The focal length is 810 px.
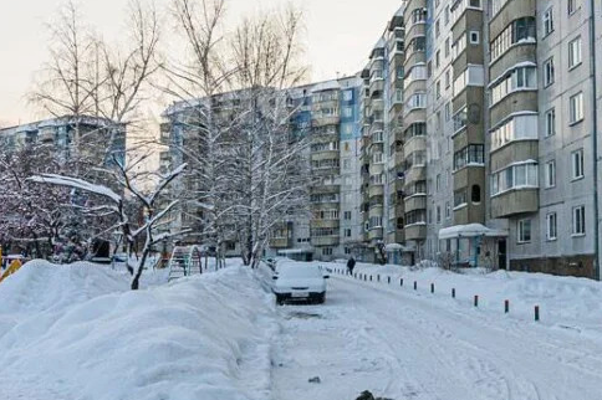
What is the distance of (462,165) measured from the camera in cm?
5127

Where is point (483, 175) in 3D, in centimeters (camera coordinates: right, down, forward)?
(1097, -152, 4941)

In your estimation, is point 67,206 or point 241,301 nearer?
point 241,301

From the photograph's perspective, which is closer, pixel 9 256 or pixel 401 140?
pixel 9 256

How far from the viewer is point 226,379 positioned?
9842mm

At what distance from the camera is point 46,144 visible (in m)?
35.7

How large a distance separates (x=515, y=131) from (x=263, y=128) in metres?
13.7

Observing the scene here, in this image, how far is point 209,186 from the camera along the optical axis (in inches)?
1299

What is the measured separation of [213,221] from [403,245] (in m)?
46.6

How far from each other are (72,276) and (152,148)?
10452 millimetres

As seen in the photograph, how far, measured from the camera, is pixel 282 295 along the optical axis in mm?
28562

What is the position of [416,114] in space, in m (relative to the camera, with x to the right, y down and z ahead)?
(9.76, -7.30, 69.08)

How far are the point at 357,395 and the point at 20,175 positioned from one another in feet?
79.1

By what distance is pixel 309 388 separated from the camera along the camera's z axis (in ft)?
36.4

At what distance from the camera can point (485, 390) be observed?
428 inches

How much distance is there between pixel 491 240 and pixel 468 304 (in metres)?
20.8

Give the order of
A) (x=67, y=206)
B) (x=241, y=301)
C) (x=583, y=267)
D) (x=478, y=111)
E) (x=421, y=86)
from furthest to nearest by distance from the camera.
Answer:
1. (x=421, y=86)
2. (x=478, y=111)
3. (x=583, y=267)
4. (x=67, y=206)
5. (x=241, y=301)

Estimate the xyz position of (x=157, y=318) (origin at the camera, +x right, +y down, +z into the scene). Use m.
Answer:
(-2.02, 1.65, 11.50)

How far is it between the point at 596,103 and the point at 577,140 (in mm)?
2389

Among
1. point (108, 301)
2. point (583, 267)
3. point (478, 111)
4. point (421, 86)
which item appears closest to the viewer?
point (108, 301)

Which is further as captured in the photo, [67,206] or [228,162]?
[228,162]

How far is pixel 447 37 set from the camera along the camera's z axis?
5998 centimetres

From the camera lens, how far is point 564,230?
1456 inches
